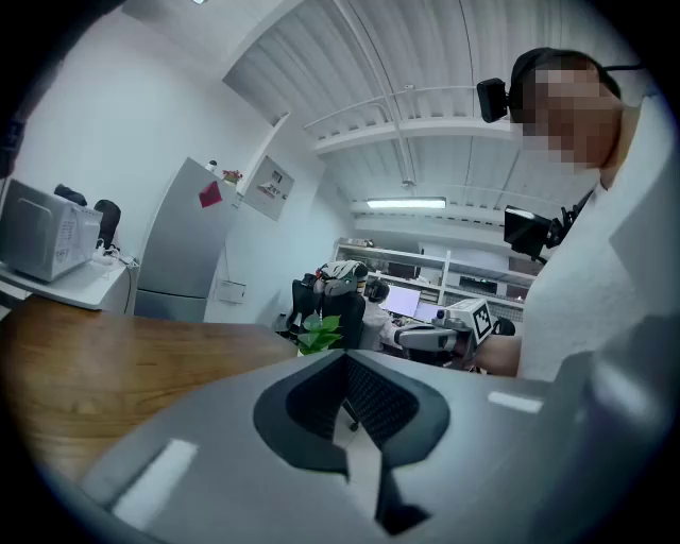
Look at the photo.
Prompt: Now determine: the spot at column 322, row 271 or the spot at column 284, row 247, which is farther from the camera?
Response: spot at column 284, row 247

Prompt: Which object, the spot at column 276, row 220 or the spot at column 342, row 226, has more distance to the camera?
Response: spot at column 342, row 226

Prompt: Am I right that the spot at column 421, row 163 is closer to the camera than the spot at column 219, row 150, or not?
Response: nope

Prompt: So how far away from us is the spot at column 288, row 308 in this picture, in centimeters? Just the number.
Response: 211

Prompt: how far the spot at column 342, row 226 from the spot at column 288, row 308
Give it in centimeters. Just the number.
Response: 181

